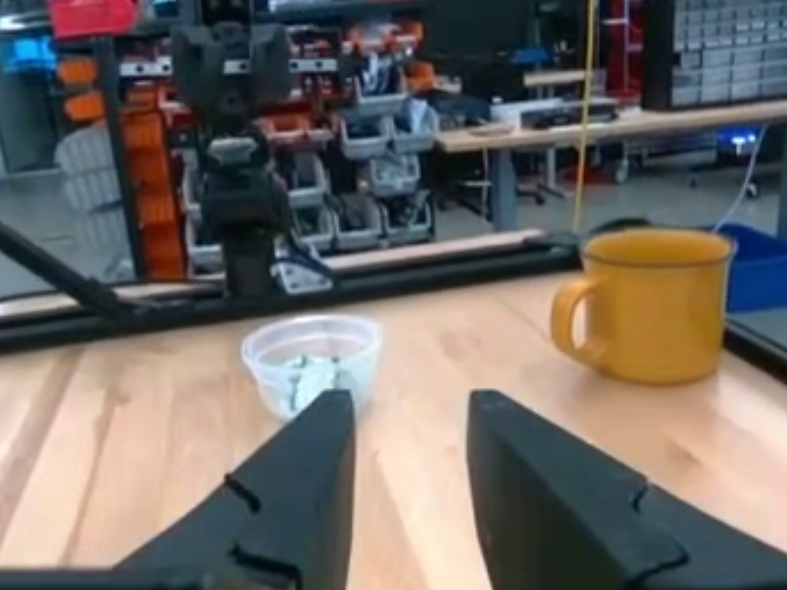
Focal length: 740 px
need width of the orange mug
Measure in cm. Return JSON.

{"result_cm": 12.2}

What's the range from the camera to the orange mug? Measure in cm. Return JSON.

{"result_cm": 51.8}

